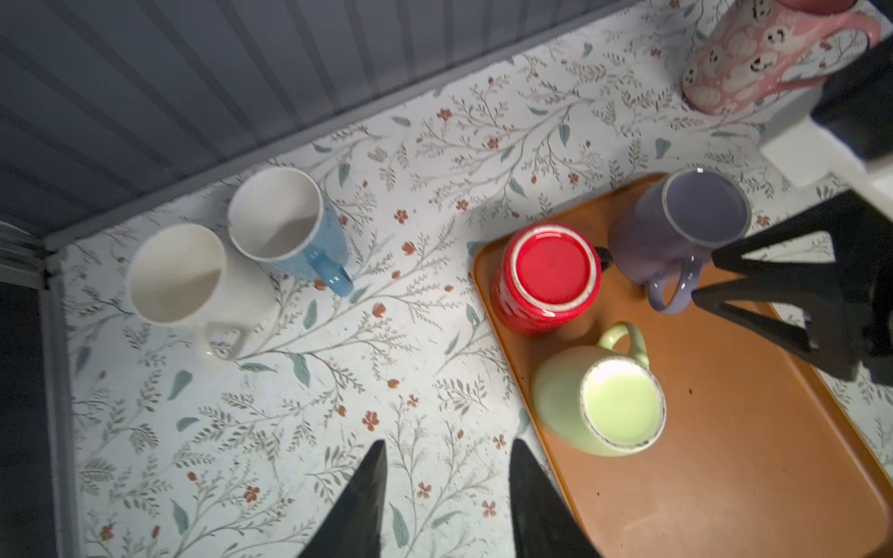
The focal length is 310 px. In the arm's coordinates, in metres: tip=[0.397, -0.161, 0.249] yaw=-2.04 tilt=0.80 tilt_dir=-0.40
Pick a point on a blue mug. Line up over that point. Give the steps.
Blue mug: at (285, 227)
Spot straight below the gripper: (459, 414)
Error right in the image ≈ -0.176 m
Error up in the image ≈ 0.173 m
Image right, in the arm's axes = (cos(yaw), sin(yaw)) = (cos(-2.04), sin(-2.04)) = (-0.452, -0.892)
Image up, in the arm's axes = (-sin(yaw), cos(yaw)) = (0.892, -0.452)
Move = error right · image right + error up · image up = -0.176 · (-0.452, -0.892) + 0.173 · (0.892, -0.452) = (0.234, 0.079) m
New position = tip + move = (0.397, -0.161) + (0.234, 0.079) = (0.631, -0.082) m
Distance to move = √(0.234² + 0.079²) = 0.247 m
Lined up before moving (within 0.02 m)? 0.247 ≥ 0.02, so no
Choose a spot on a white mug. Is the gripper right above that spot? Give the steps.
White mug: at (176, 273)
Spot straight below the gripper: (459, 414)
Error right in the image ≈ -0.257 m
Error up in the image ≈ 0.118 m
Image right, in the arm's axes = (cos(yaw), sin(yaw)) = (cos(-2.04), sin(-2.04)) = (-0.452, -0.892)
Image up, in the arm's axes = (-sin(yaw), cos(yaw)) = (0.892, -0.452)
Move = error right · image right + error up · image up = -0.257 · (-0.452, -0.892) + 0.118 · (0.892, -0.452) = (0.221, 0.176) m
New position = tip + move = (0.397, -0.161) + (0.221, 0.176) = (0.618, 0.015) m
Distance to move = √(0.221² + 0.176²) = 0.283 m
Lined up (within 0.02 m)? 0.283 ≥ 0.02, so no
